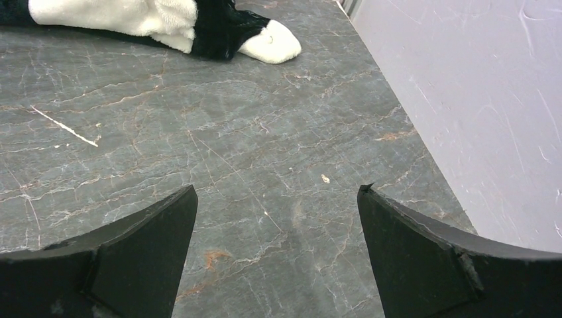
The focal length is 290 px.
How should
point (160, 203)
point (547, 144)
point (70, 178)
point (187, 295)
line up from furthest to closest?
point (547, 144) > point (70, 178) > point (187, 295) > point (160, 203)

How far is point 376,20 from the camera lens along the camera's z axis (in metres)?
0.477

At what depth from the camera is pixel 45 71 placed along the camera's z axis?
262mm

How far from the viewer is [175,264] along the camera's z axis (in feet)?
0.395

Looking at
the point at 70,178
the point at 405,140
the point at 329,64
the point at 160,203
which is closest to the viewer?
the point at 160,203

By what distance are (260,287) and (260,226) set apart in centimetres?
4.6

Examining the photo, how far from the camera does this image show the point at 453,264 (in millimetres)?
68

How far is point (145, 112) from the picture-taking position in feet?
0.868

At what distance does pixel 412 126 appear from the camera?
0.358 metres

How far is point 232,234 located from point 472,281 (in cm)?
17.8

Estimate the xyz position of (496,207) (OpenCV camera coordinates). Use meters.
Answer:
(0.227, 0.049, 0.297)

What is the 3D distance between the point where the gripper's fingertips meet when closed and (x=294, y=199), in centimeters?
10.5

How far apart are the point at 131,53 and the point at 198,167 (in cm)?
16.1

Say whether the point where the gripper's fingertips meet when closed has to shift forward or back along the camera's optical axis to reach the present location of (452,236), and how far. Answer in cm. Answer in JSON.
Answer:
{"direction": "back", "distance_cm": 6.7}

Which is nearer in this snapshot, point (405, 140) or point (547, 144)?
point (547, 144)

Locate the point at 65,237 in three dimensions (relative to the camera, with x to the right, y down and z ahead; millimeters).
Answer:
(-142, 52, 189)

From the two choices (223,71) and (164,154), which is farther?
(223,71)

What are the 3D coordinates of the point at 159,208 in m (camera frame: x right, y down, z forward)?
(-0.046, 0.019, 0.109)

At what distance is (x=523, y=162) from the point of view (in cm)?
27.4

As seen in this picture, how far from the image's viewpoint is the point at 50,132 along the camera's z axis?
230 mm

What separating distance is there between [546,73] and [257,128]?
0.270 meters

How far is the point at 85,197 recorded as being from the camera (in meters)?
0.207

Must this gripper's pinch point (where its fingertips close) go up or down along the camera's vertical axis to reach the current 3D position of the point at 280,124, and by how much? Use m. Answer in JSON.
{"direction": "up", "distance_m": 0.054}

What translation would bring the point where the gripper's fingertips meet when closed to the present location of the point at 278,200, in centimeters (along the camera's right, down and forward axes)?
(0.0, 1.8, 9.8)

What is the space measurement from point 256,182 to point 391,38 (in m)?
0.344

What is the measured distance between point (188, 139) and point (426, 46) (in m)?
0.333

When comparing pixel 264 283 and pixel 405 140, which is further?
pixel 405 140
